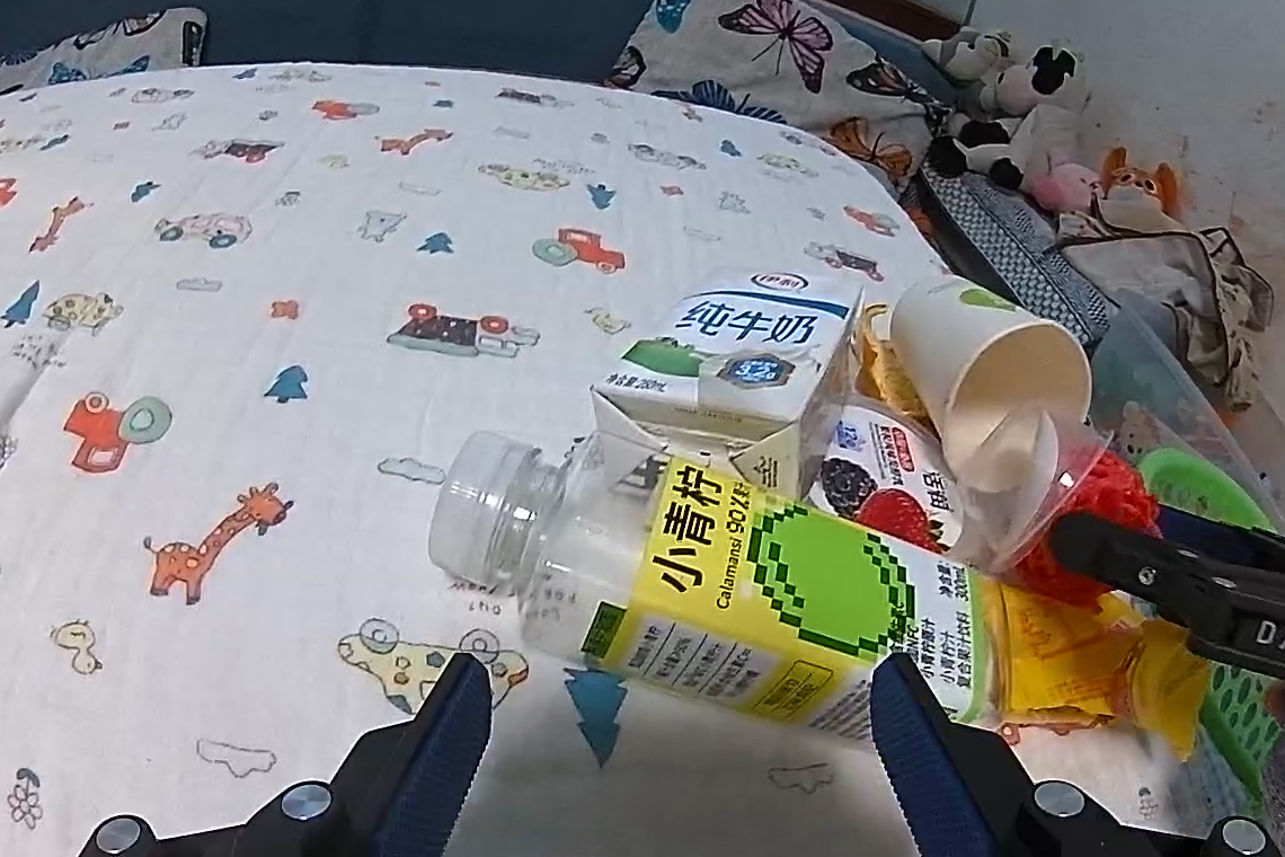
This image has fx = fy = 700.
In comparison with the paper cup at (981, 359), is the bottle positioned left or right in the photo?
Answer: Left
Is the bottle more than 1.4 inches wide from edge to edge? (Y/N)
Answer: Y
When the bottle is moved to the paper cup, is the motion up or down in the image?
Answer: Up
